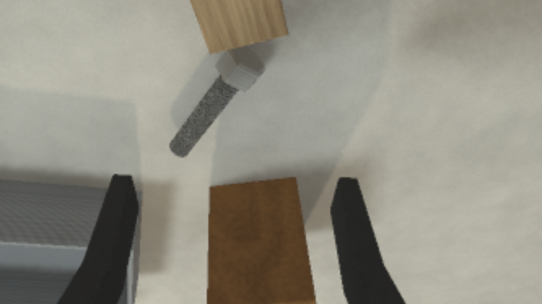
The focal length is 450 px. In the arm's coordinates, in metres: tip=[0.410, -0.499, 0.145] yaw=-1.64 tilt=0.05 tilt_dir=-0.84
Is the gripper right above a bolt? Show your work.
Bolt: pixel (231, 78)
Spot straight below the gripper: (231, 86)
Error right in the picture ≈ 0.000 m
Error up in the picture ≈ 0.008 m
Picture right, in the arm's axes = (cos(yaw), sin(yaw)) = (cos(-1.64), sin(-1.64)) = (-0.069, -0.998)
Picture up, in the arm's axes = (-sin(yaw), cos(yaw)) = (0.998, -0.069)
Move = error right × picture right + error up × picture up = 0.000 × (-0.069, -0.998) + 0.008 × (0.998, -0.069) = (0.008, -0.001) m
Goal = tip + move = (0.410, -0.499) + (0.008, -0.001) = (0.418, -0.500) m
Length of the move = √(0.008² + (-0.001)²) = 0.008 m
Lined up (within 0.02 m)? 0.008 < 0.02, so yes
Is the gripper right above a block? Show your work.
Block: pixel (259, 270)
Spot straight below the gripper: (231, 86)
Error right in the picture ≈ 0.012 m
Error up in the picture ≈ -0.068 m
Picture right, in the arm's axes = (cos(yaw), sin(yaw)) = (cos(-1.64), sin(-1.64)) = (-0.069, -0.998)
Picture up, in the arm's axes = (-sin(yaw), cos(yaw)) = (0.998, -0.069)
Move = error right × picture right + error up × picture up = 0.012 × (-0.069, -0.998) + (-0.068) × (0.998, -0.069) = (-0.069, -0.007) m
Goal = tip + move = (0.410, -0.499) + (-0.069, -0.007) = (0.341, -0.506) m
Length of the move = √((-0.069)² + (-0.007)²) = 0.069 m
Lined up (within 0.02 m)? 0.069 ≥ 0.02, so no
